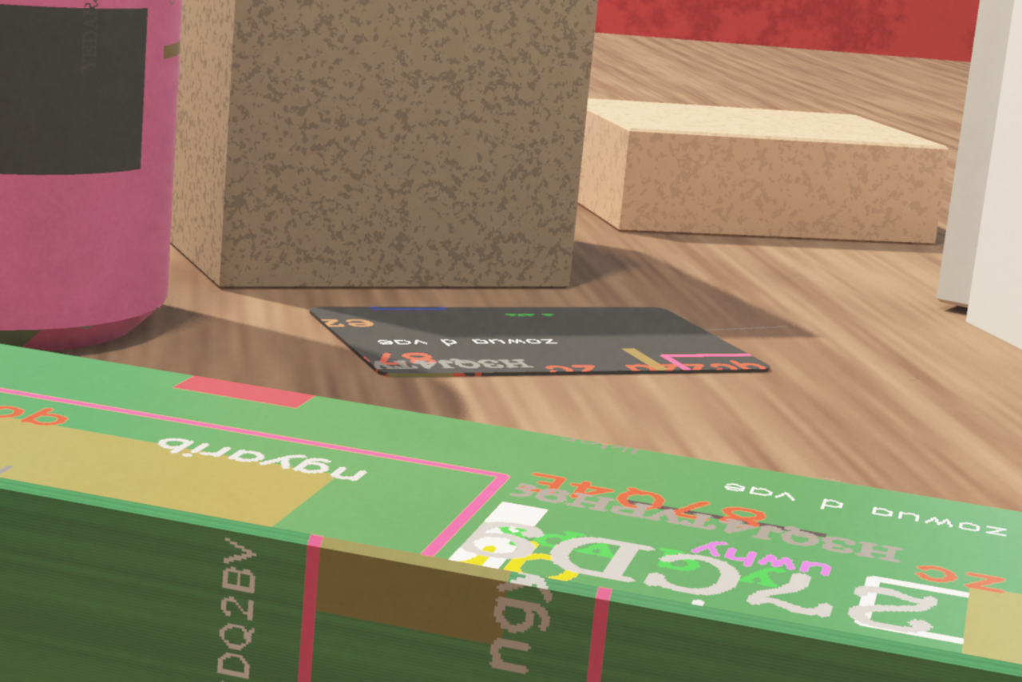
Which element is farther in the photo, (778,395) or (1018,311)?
(1018,311)

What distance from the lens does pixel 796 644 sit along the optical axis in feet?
0.551

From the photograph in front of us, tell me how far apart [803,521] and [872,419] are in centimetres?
17.9

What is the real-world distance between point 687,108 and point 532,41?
16.4cm

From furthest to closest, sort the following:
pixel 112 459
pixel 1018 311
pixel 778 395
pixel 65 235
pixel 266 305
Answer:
pixel 1018 311
pixel 266 305
pixel 778 395
pixel 65 235
pixel 112 459

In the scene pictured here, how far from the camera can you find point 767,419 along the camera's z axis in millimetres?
364

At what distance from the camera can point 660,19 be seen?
3186mm

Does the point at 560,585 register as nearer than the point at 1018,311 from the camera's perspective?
Yes

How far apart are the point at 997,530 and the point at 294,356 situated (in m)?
0.202

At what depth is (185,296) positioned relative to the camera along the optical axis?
1.373 ft

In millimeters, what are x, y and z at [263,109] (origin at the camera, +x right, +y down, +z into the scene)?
(-54, -51, 421)

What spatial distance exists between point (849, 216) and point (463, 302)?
0.543 ft

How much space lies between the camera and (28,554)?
18.7 centimetres

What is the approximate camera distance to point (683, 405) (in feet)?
1.208

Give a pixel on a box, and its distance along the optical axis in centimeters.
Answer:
(758,173), 54.9 centimeters

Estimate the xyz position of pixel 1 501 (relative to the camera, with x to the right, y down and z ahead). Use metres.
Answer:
(-0.049, 0.016, 0.186)

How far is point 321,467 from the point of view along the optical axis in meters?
0.199

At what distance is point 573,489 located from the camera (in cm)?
19.9
